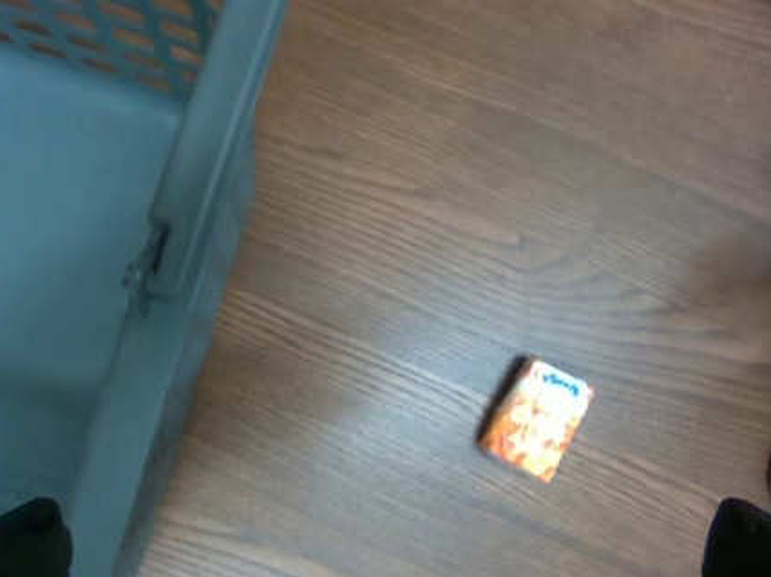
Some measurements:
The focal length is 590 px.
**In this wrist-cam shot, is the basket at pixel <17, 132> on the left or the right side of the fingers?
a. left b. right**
a

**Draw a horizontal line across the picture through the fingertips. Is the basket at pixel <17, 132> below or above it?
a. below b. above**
b

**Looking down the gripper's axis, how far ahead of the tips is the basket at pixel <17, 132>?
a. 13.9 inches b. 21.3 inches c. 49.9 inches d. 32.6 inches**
a

